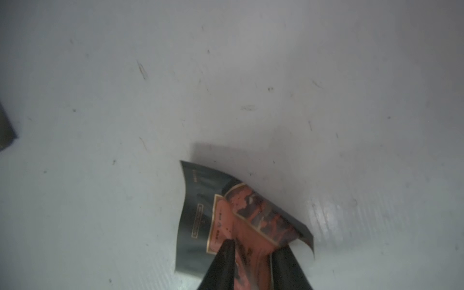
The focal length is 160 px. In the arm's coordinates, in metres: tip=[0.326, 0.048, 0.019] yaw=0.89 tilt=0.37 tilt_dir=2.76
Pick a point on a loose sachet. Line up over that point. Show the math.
Loose sachet: pixel (226, 213)
Spot straight below the gripper: (245, 242)
Offset right in the picture ≈ -0.009 m
Offset up in the picture ≈ 0.019 m
Picture right, in the arm's axes = (cos(yaw), sin(yaw)) = (cos(0.89), sin(0.89)) = (0.629, 0.777)
Picture up, in the arm's axes = (-sin(yaw), cos(yaw)) = (-0.777, 0.629)
Move = offset right × picture right + offset up × picture up = -0.009 × (0.629, 0.777) + 0.019 × (-0.777, 0.629) = (-0.020, 0.005) m
New position = tip + move = (0.326, 0.048) + (-0.020, 0.005) = (0.306, 0.053) m
Distance to move = √((-0.020)² + 0.005²) = 0.021 m
Lined up to begin with (within 0.02 m)? 0.021 ≥ 0.02, so no
